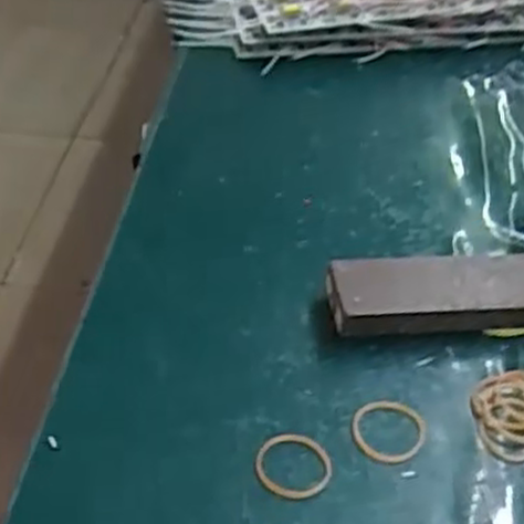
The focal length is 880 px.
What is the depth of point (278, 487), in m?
0.350
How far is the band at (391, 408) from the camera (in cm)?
36.5
